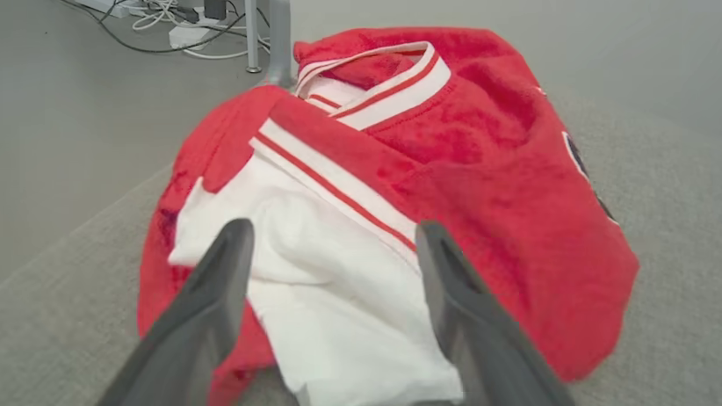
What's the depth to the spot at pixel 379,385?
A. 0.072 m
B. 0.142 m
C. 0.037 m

B

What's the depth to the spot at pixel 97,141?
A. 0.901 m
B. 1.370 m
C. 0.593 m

A

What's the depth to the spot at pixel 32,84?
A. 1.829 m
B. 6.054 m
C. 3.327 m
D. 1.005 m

D

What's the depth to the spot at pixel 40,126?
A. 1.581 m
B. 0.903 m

B

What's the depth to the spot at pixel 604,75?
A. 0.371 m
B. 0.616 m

B

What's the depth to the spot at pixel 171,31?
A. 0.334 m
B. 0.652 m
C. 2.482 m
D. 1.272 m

D

